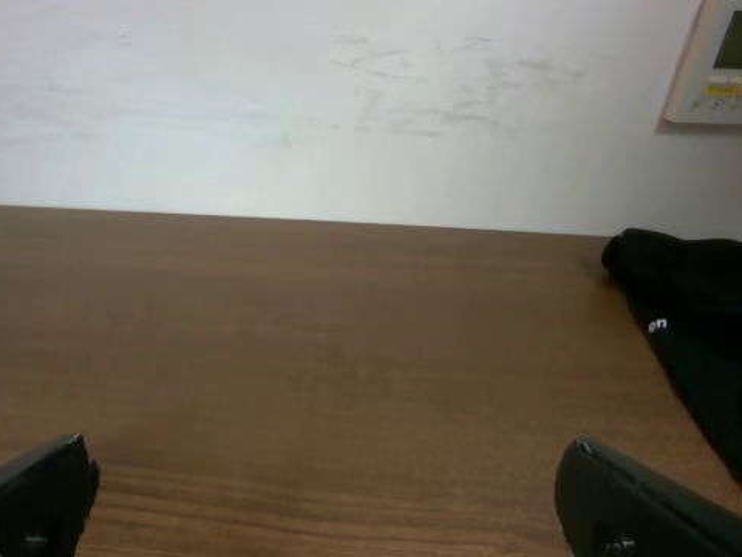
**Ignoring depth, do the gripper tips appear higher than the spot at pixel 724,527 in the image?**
yes

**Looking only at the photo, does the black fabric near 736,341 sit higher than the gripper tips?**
yes

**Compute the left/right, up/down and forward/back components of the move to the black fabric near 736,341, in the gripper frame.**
right by 32 cm, down by 14 cm, forward by 27 cm

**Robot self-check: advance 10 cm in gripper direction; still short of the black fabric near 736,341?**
yes

